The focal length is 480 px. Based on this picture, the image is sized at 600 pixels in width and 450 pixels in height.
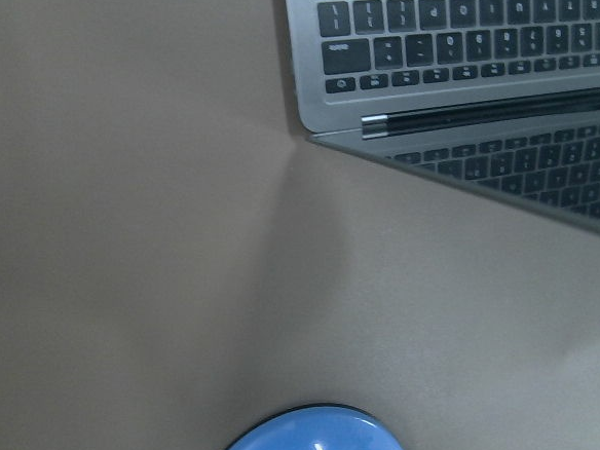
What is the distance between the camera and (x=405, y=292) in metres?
0.286

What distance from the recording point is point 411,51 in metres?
0.254

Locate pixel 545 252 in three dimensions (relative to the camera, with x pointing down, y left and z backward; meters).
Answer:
(0.018, -0.163, -0.315)

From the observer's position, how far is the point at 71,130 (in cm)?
21.9

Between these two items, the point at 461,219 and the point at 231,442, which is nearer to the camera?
the point at 231,442

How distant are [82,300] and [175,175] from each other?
0.245ft

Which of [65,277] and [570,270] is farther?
[570,270]

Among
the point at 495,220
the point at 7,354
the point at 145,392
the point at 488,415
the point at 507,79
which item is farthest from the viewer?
the point at 488,415

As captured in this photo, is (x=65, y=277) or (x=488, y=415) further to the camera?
(x=488, y=415)

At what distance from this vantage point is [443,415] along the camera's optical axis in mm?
309

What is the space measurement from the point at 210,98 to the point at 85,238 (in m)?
0.090

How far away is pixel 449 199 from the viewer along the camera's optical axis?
286 mm

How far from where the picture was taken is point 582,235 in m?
0.322

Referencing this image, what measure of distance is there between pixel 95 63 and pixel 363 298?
0.604 feet

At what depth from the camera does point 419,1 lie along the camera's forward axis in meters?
0.251

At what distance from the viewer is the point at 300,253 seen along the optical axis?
0.262 m

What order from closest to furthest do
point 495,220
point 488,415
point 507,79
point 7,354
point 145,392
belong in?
point 7,354, point 145,392, point 507,79, point 495,220, point 488,415

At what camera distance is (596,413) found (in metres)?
0.353

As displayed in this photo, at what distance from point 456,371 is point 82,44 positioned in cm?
28.0

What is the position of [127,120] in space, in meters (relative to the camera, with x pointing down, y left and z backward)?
(-0.049, 0.081, -0.226)

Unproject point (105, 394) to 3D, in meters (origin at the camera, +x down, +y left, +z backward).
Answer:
(0.085, 0.098, -0.241)

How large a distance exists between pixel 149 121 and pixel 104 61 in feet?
0.106

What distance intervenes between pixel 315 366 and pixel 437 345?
0.266ft
